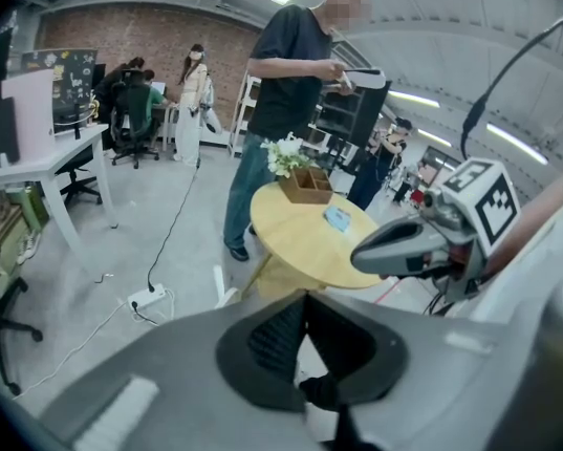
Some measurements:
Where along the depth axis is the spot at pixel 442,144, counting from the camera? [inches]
128.0
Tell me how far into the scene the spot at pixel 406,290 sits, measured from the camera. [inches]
55.2
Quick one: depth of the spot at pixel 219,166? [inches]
92.2
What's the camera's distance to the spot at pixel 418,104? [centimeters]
258.6
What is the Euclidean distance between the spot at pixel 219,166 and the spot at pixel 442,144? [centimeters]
664.9
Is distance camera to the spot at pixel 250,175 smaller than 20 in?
No.
